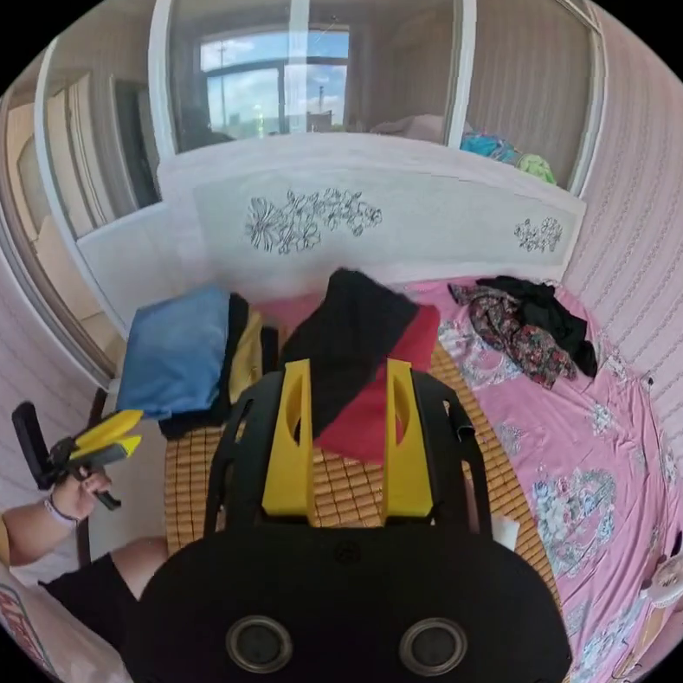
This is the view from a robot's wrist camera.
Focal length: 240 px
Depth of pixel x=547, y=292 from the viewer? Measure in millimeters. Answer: around 867 millimeters
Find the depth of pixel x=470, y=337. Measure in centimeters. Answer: around 73.7 centimeters
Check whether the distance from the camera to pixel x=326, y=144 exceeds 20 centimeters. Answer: yes
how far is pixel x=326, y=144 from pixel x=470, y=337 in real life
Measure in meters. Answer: around 0.730 meters
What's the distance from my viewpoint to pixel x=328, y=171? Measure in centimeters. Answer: around 59.6 centimeters
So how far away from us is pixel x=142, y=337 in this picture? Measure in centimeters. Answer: around 41.1 centimeters
